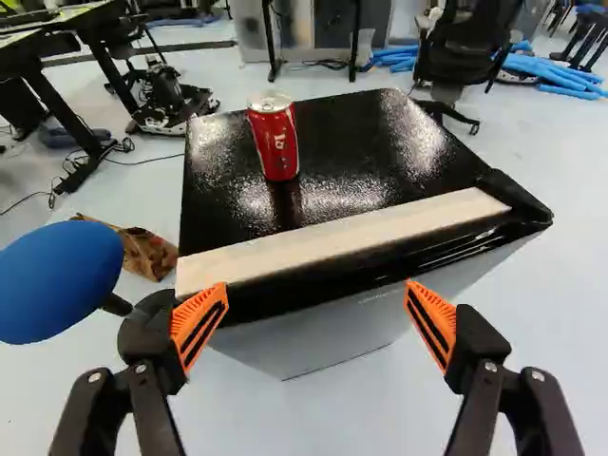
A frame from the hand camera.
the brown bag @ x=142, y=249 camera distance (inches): 37.6
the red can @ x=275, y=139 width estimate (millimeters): 56
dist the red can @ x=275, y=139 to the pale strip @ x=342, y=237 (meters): 0.150
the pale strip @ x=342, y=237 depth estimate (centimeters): 27.8
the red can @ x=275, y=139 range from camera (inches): 11.2
